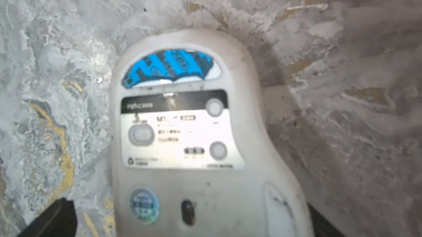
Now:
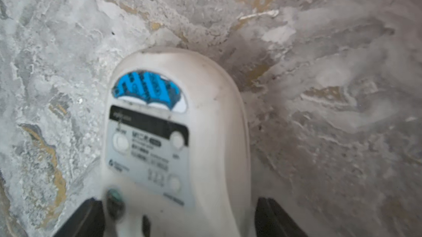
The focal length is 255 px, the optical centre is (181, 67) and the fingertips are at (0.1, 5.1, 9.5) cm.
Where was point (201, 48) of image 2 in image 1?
[241, 35]
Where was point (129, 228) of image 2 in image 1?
[167, 222]
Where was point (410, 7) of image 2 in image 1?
out of view
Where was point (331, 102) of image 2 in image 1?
[371, 103]
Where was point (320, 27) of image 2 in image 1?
[369, 26]
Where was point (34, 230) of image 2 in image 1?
[32, 216]
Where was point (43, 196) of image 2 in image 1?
[46, 180]
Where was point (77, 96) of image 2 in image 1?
[96, 74]
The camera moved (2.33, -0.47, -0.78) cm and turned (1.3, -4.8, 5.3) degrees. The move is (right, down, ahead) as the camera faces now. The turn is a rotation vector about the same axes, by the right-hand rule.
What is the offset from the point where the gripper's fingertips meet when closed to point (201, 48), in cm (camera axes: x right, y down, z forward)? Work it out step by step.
Same point in image 1: (241, 35)
Lens distortion: small
With the camera's turn undone = (241, 35) rotated by (-1.3, 4.8, -5.3) degrees = (261, 34)
Parallax in x = 261 − 201 = 60 px
Pixels from centre = 261 − 181 = 80 px
Depth = (focal length × move right − pixels from centre × move ahead) / parallax = (255 × 2.33 − 80 × (-0.78)) / 60 = (594.15 − (-62.4)) / 60 = 656.55 / 60 = 10.9 cm
Right of the camera = (x − centre x) × depth / focal length = (201 − 181) × 10.9 / 255 = 0.9 cm
Down from the camera = (y − centre y) × depth / focal length = (48 − 67) × 10.9 / 255 = -0.8 cm
Offset = (right, down, depth) − fingertips = (0.9, -0.8, 10.9) − (0.1, 5.1, 9.5) = (0.8, -5.9, 1.4) cm
If I closed now, would that point be between the fingertips? no
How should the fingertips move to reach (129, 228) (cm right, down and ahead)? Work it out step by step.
Same point in image 1: (167, 222)
Lens distortion: small
With the camera's turn undone = (167, 222) rotated by (-1.3, 4.8, -5.3) degrees = (203, 230)
Parallax in x = 203 − 129 = 74 px
Pixels from centre = 203 − 181 = 22 px
Depth = (focal length × move right − pixels from centre × move ahead) / parallax = (255 × 2.33 − 22 × (-0.78)) / 74 = (594.15 − (-17.16)) / 74 = 611.31 / 74 = 8.3 cm
Right of the camera ≈ -1.7 cm
Down from the camera ≈ 4.9 cm
Offset = (right, down, depth) − fingertips = (-1.7, 4.9, 8.3) − (0.1, 5.1, 9.5) = (-1.8, -0.2, -1.2) cm
If I closed now, would that point be between the fingertips? yes
